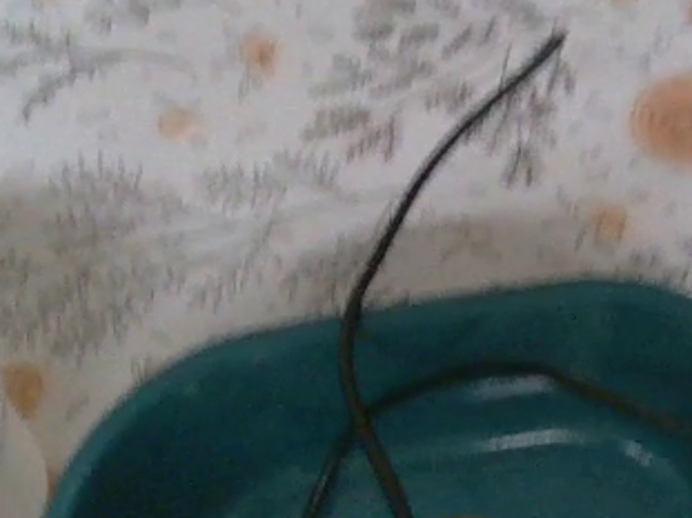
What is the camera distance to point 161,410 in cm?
18.9

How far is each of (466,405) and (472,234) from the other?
7.1 centimetres

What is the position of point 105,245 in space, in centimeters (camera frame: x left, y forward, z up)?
(7.7, 28.7, 0.4)

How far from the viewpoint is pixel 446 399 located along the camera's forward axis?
21.9cm

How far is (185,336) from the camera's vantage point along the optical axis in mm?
268

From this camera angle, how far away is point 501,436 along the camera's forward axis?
231 mm

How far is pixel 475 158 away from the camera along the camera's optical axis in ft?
0.951

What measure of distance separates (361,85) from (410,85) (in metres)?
0.017

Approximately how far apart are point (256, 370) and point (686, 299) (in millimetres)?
95

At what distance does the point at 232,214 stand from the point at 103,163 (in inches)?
2.04

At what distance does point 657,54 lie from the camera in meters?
0.305

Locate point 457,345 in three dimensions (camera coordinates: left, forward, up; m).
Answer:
(-0.026, 0.198, -0.020)

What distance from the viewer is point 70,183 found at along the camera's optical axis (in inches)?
11.87

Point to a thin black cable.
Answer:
(390, 234)

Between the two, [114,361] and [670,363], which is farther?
[114,361]

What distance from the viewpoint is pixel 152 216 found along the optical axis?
0.291 m

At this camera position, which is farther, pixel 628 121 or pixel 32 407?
pixel 628 121

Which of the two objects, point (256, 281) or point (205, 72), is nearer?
point (256, 281)
